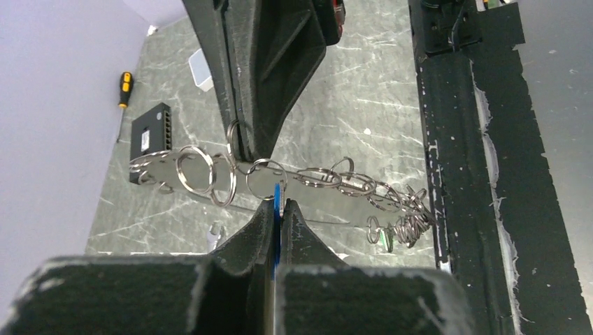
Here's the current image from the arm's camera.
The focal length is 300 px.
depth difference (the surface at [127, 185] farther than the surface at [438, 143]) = 0.281 m
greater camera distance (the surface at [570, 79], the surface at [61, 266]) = The surface at [570, 79]
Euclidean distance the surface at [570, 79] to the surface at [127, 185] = 0.763 m
